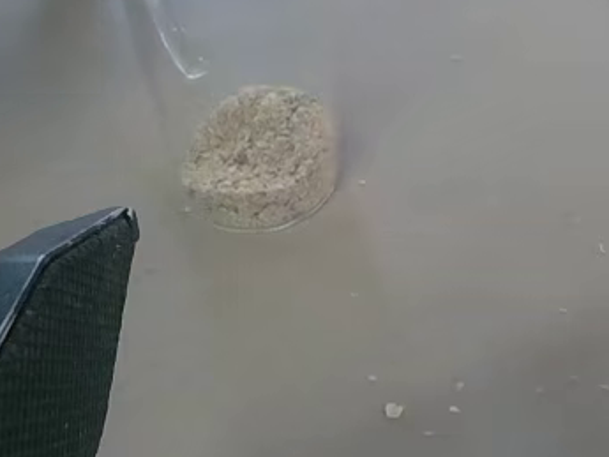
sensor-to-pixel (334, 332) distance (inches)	8
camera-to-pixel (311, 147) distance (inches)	10
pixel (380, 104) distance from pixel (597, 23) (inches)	5
